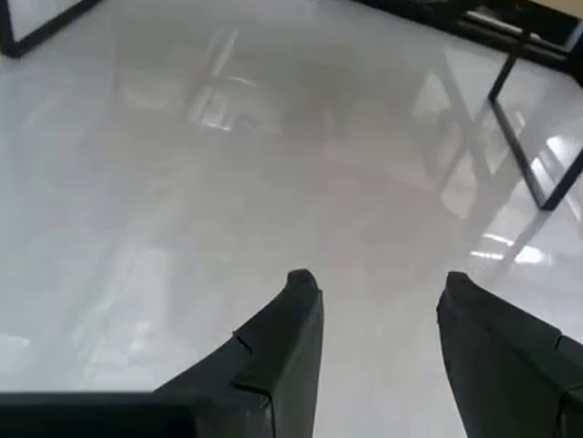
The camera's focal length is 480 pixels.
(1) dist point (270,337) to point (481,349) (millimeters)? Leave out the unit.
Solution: 35
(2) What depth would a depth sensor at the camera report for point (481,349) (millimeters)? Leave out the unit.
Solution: 77
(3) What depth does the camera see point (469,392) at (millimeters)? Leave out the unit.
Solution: 84
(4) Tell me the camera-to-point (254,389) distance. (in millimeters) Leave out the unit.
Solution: 59
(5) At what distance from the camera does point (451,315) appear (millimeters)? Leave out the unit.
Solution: 91
